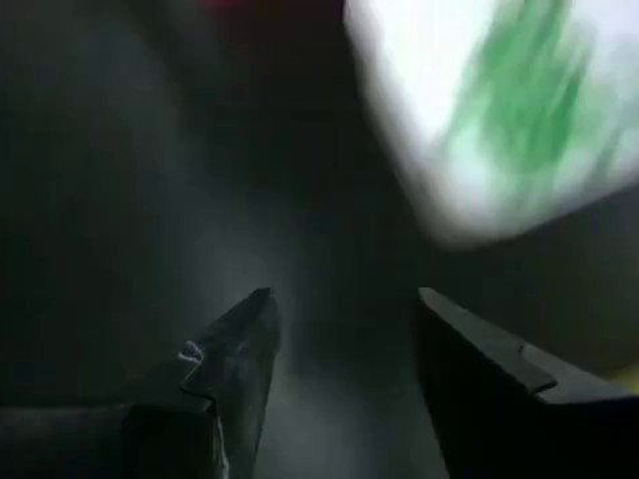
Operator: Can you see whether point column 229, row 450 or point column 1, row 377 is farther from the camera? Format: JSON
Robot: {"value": "point column 1, row 377"}
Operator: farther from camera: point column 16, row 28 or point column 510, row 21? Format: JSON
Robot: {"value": "point column 16, row 28"}
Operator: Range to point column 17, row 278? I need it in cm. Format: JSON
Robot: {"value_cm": 27.8}
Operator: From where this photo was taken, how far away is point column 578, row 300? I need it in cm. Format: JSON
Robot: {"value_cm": 24.4}
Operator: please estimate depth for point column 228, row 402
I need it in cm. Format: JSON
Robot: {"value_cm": 6.3}
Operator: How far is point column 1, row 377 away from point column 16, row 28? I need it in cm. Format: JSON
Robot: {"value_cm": 25.5}
